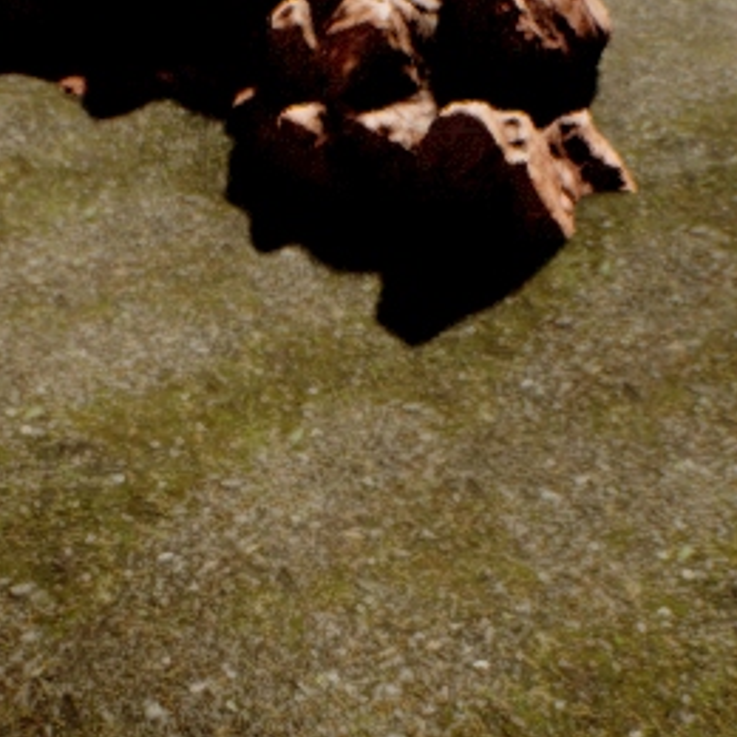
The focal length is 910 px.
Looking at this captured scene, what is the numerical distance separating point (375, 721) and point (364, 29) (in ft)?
18.9

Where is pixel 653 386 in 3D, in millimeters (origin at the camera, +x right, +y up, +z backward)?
(2057, -196, -6954)

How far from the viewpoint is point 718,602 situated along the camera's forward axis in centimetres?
574

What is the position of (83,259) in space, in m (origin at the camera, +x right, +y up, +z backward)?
(-2.38, 0.86, -7.55)

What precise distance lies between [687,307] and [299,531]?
12.0 ft

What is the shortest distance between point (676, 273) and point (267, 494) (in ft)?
12.7

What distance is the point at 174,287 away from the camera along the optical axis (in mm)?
7453

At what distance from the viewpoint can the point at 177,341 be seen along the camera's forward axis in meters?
6.99

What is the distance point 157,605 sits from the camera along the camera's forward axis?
5.21 metres

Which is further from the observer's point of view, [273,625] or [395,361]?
[395,361]

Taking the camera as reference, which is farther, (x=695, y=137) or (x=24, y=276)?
(x=695, y=137)

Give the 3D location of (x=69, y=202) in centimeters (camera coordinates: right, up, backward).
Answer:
(-266, 140, -810)

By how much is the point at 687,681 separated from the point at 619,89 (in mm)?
5904

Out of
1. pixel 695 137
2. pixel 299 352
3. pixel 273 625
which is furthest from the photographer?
pixel 695 137

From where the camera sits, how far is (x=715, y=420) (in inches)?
266

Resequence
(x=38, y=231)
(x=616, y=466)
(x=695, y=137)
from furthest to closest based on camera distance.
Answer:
(x=695, y=137) → (x=38, y=231) → (x=616, y=466)

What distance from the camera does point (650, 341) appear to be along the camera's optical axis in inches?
285

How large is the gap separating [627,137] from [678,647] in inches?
195

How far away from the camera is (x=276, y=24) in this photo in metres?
8.59

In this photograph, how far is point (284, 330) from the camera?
7.23 m

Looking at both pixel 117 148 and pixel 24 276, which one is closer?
pixel 24 276

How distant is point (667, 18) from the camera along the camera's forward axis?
1059 cm

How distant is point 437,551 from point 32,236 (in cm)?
441
